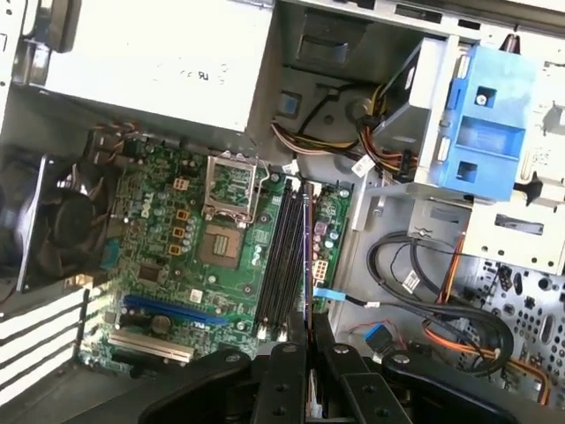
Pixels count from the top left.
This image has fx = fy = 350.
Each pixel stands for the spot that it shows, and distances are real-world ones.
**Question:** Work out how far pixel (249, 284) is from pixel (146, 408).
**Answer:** 28.0 cm

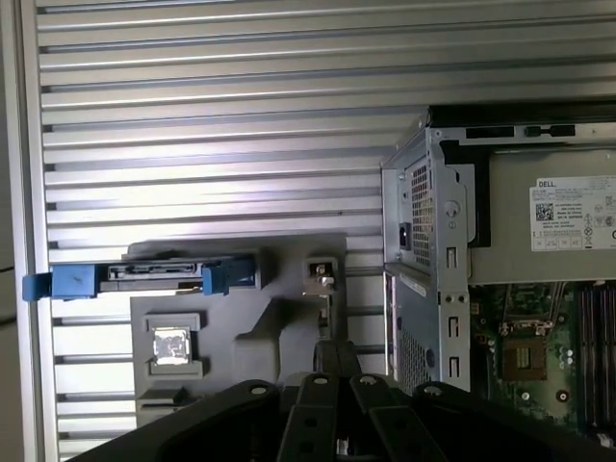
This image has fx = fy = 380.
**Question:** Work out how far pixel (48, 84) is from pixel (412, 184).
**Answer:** 37.5 cm

